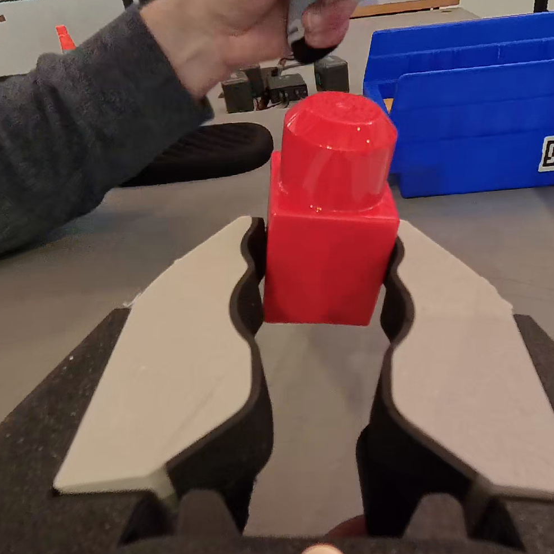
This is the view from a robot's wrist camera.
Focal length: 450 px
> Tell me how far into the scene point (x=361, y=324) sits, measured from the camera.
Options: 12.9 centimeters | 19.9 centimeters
12.9 centimeters
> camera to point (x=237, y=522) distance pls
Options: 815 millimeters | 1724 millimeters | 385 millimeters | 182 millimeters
182 millimeters
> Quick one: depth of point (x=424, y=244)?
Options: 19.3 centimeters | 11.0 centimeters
11.0 centimeters
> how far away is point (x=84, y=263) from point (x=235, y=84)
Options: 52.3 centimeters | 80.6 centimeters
52.3 centimeters
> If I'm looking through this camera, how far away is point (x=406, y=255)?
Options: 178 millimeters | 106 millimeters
106 millimeters
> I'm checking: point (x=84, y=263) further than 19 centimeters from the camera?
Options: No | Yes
Yes
